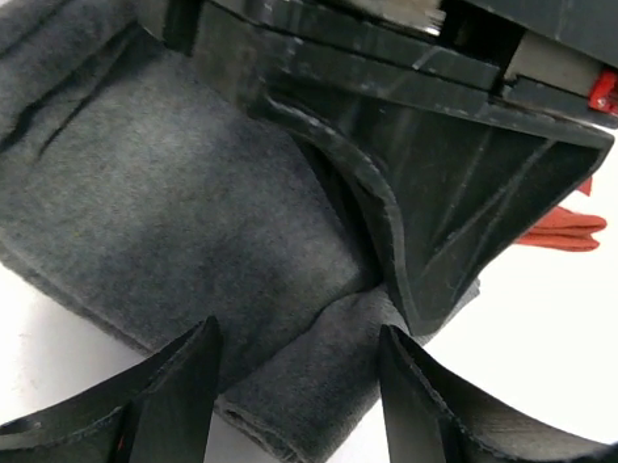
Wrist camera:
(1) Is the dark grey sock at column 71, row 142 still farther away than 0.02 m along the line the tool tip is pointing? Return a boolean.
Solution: true
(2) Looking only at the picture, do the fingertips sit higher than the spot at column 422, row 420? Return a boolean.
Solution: true
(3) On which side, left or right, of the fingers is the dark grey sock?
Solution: left
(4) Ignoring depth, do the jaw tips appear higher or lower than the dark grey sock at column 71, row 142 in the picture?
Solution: lower
